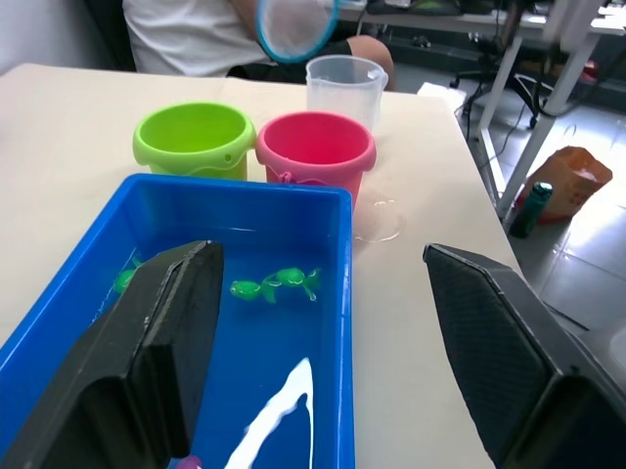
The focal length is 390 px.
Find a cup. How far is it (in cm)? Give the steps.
Position in the image: (344, 88)
Opposite edges: (306, 73), (379, 99)
Size in the image = sqrt((379 - 306)**2 + (99 - 73)**2) = 77 px
True size ~ 10.1 cm
Distance from the camera = focal length * true size / size in the image = 390 * 10.1 / 77 = 51.2 cm
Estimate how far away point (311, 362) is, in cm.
27.7
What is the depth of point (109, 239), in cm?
29.8
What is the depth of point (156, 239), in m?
0.358
